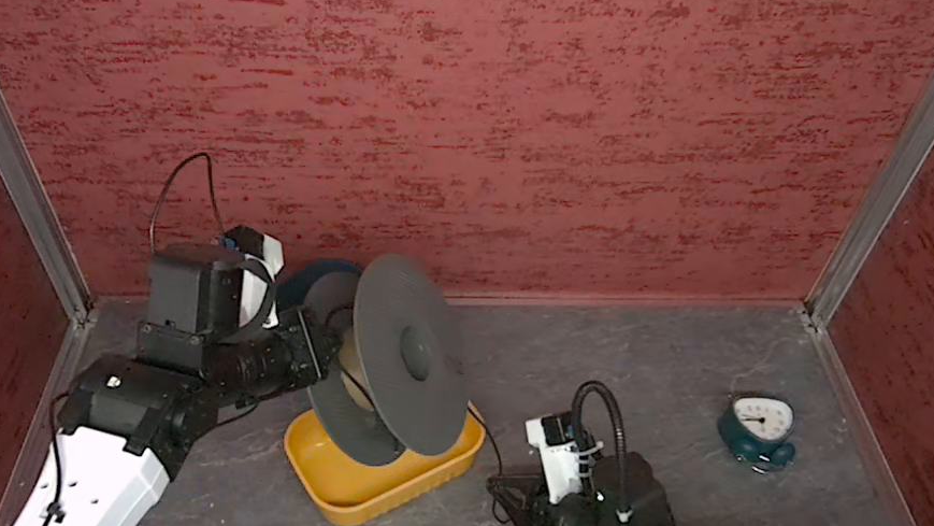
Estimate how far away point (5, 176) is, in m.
1.063
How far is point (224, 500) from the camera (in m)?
1.020
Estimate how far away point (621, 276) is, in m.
1.236
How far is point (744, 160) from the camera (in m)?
1.061
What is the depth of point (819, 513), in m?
1.010
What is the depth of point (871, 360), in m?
1.161
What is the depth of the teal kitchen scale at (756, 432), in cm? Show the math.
Physical span ≈ 11.0 cm
Edges: (756, 393), (756, 472)
Span in pixels = 472 - 393 = 79 px
Focal length ≈ 780 px
Distance from the camera = focal length * physical span / span in pixels = 780 * 11.0 / 79 = 108.6 cm
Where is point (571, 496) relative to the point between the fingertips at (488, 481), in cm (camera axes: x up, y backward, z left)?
-0.5, 8.0, -8.1
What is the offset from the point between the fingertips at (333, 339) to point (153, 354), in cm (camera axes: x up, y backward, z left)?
-2.0, 19.7, 10.8
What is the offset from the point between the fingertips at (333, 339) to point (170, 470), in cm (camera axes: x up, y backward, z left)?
-9.9, 23.0, 8.5
